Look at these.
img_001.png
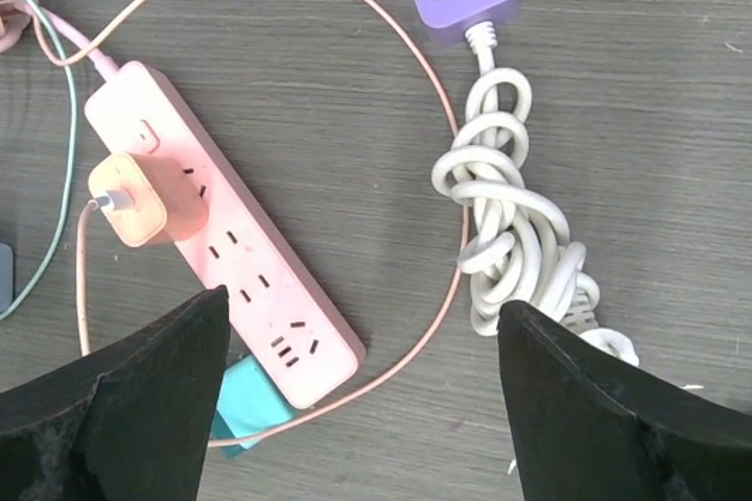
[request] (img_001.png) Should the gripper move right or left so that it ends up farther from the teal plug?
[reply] Right.
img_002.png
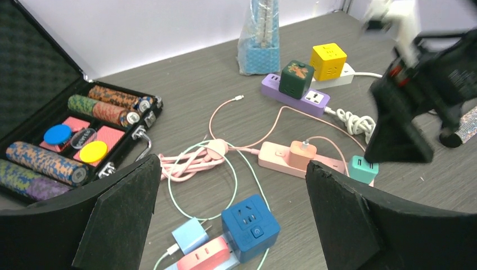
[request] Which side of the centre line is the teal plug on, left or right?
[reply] Right.
